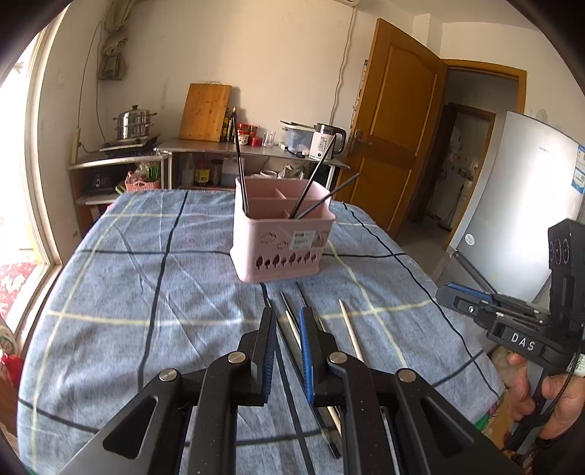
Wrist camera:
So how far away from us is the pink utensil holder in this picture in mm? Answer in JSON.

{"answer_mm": 327}

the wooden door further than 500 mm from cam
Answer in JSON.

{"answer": true}

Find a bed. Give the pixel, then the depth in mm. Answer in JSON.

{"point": null, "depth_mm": null}

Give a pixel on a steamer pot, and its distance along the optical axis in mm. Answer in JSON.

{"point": [134, 124], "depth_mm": 945}

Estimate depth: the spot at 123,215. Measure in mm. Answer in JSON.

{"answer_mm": 430}

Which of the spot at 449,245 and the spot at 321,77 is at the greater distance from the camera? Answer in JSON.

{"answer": "spot at 449,245"}

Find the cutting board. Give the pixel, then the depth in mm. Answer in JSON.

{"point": [207, 111], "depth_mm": 1258}

